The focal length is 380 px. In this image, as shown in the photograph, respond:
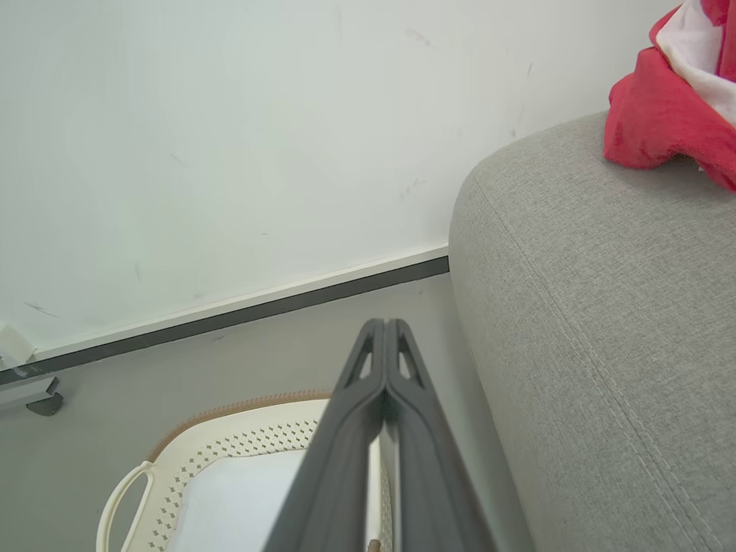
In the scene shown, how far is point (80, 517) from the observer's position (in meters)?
0.593

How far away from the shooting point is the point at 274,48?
1.865ft

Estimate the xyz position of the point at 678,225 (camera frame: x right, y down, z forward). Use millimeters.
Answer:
(191, -32, 219)

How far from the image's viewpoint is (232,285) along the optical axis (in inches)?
32.16

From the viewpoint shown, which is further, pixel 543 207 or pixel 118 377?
pixel 118 377

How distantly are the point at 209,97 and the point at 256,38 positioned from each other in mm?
115

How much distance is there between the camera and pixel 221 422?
0.491 metres

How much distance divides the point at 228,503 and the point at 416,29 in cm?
70.6

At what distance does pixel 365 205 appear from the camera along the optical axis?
0.716 m

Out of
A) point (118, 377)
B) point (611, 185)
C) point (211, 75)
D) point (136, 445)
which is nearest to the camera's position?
point (611, 185)

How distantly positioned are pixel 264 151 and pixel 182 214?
0.665 ft

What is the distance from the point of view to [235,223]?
0.730m

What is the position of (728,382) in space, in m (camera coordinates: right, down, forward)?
(0.163, 0.048, 0.151)

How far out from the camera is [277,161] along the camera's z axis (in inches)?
26.15

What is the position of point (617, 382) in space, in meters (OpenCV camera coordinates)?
(0.131, 0.056, 0.185)

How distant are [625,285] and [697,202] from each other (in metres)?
0.077

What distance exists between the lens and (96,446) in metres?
0.708

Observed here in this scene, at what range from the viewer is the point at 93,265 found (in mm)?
775

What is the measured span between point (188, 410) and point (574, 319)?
71.4 centimetres

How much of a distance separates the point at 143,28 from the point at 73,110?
180 mm

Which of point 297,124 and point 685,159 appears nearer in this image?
point 685,159

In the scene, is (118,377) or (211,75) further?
(118,377)

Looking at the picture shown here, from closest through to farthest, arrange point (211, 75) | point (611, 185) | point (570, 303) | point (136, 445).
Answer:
point (570, 303) < point (611, 185) < point (211, 75) < point (136, 445)
